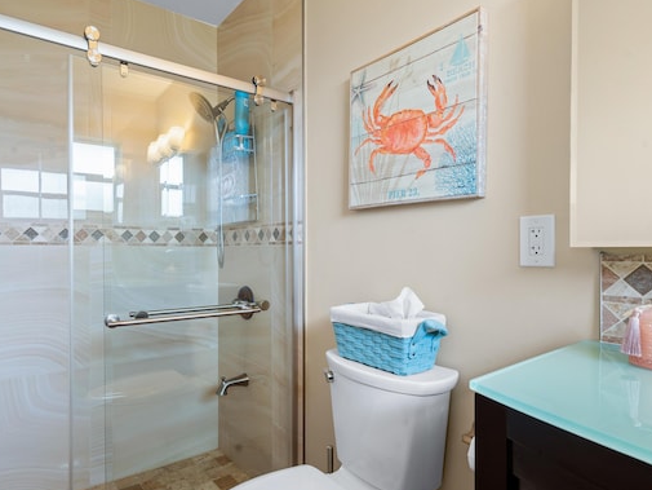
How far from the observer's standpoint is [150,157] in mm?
1503

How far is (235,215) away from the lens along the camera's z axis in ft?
5.78

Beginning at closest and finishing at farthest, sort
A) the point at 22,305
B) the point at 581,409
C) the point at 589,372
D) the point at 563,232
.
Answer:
the point at 581,409 < the point at 589,372 < the point at 563,232 < the point at 22,305

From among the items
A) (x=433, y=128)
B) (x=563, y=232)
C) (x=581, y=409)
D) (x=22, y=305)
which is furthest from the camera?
(x=22, y=305)

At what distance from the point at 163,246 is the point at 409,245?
3.38 ft

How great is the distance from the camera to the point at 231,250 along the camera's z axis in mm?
1767

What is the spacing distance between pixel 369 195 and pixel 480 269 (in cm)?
44

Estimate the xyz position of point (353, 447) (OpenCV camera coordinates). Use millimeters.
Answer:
(77, 601, 1106)

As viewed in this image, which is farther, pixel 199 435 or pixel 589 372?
pixel 199 435

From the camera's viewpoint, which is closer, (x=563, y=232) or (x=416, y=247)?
(x=563, y=232)

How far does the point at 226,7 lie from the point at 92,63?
45.0 inches

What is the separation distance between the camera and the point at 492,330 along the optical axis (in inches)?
40.1

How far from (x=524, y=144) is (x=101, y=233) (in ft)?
4.92

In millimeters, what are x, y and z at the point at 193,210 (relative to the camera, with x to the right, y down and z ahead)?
(-610, -159, 1652)

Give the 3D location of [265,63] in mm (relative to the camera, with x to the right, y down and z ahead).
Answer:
(-318, -929, 1898)

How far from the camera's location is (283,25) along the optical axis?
177 centimetres

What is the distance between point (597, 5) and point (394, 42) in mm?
581

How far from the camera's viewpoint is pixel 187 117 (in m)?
1.57

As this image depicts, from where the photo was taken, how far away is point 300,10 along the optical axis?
1.67m

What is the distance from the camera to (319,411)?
1.58 metres

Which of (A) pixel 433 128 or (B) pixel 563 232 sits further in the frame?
(A) pixel 433 128

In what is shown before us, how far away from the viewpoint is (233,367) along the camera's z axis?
1.80 m

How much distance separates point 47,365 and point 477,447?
1.87 m
